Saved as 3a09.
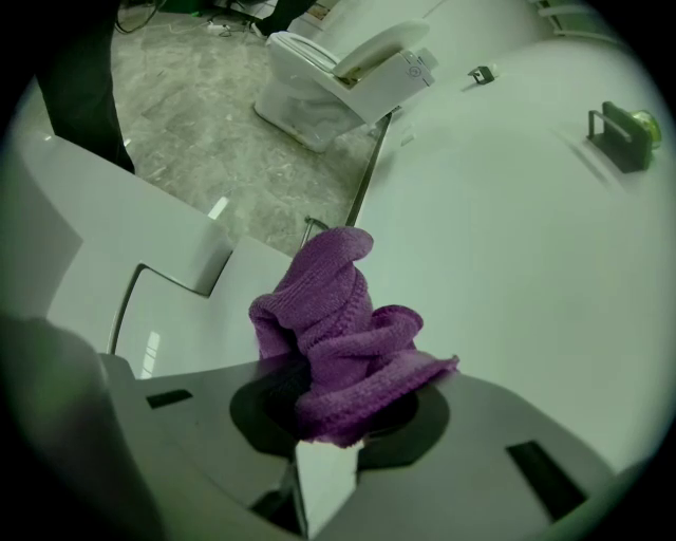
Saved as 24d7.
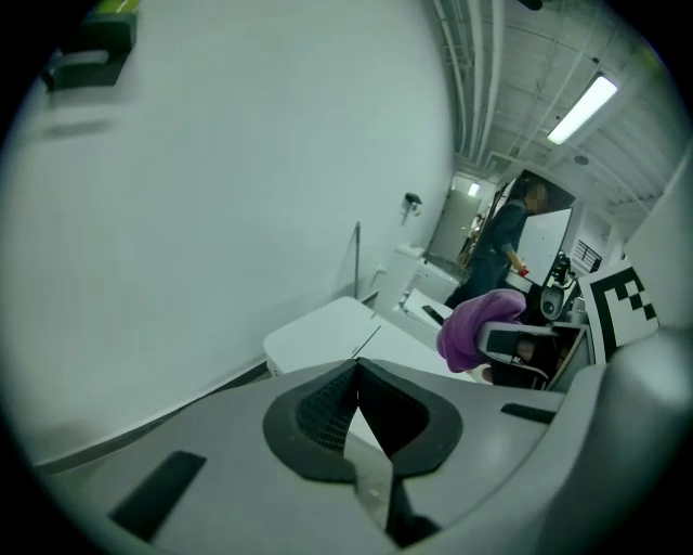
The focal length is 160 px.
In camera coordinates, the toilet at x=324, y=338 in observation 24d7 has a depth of 46.8 centimetres.
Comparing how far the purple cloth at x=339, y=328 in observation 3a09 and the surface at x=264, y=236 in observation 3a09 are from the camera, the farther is the surface at x=264, y=236 in observation 3a09.
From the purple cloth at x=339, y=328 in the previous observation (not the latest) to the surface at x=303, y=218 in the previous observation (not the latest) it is 74.1 centimetres.
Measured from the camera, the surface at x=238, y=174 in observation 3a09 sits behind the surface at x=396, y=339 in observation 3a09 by 48.2 centimetres.
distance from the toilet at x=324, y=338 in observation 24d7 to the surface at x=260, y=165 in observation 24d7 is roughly 52.6 centimetres
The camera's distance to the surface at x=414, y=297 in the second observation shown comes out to 105.1 centimetres.
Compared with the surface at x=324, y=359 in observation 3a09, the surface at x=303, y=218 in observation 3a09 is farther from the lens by 66.5 centimetres.
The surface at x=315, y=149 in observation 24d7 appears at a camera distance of 46.3 centimetres.
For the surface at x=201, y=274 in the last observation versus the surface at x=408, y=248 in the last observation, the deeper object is the surface at x=408, y=248 in the last observation.
